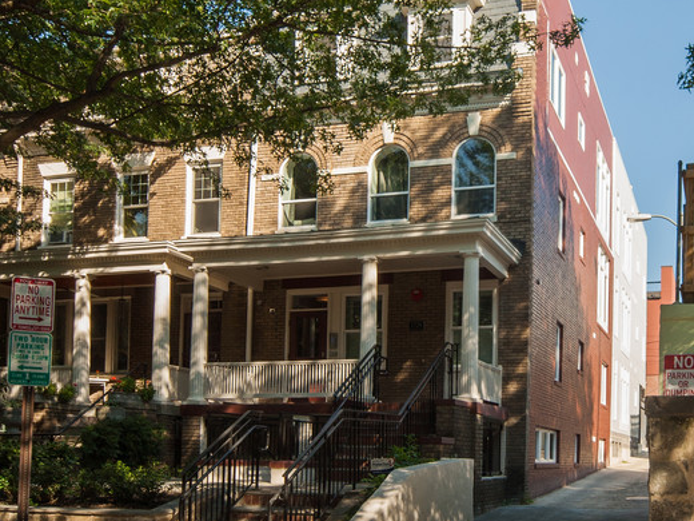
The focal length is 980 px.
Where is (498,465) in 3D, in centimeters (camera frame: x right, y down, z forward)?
(303, 408, 1945)

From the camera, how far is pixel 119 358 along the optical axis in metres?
23.8

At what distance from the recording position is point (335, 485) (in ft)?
45.7

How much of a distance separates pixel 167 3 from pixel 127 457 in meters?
7.26

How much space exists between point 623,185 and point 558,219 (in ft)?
48.0

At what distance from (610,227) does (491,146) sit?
1347 cm

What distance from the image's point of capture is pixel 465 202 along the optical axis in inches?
801

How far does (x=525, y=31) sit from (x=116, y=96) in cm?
542

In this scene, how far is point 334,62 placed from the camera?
13.8 m

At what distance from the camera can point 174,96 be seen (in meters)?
13.5

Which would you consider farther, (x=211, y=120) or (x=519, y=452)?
(x=519, y=452)

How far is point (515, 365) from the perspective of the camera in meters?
19.5

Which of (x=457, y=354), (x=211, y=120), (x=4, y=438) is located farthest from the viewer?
(x=457, y=354)

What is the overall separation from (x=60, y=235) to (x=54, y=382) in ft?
11.3

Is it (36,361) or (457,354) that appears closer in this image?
(36,361)

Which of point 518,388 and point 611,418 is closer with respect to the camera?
point 518,388

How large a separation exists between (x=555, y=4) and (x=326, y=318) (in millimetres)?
9079

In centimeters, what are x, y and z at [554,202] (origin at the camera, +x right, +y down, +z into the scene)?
(479, -134, 2225)

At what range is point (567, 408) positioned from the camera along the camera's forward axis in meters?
24.2

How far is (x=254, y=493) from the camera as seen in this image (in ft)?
43.5

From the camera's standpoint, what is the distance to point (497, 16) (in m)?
20.6

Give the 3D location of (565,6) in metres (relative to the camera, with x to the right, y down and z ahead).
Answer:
(5.40, -6.31, 23.71)

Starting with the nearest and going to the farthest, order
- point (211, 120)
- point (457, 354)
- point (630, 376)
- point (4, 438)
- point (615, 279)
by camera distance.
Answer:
point (211, 120)
point (4, 438)
point (457, 354)
point (615, 279)
point (630, 376)
